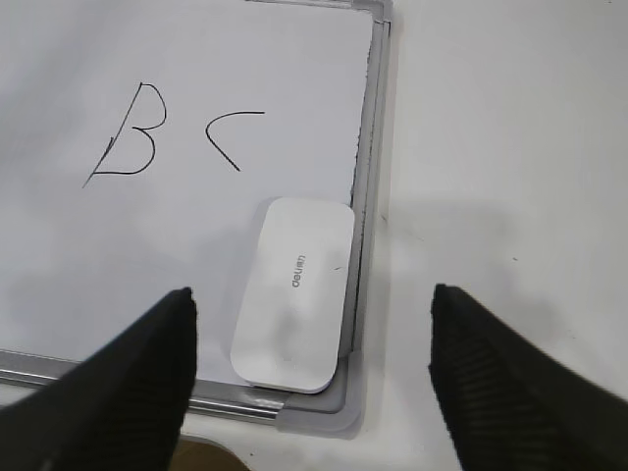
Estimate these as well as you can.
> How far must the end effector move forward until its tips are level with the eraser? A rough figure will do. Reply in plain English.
150 mm or so.
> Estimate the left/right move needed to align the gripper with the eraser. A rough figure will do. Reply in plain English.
Should be 8 mm left.
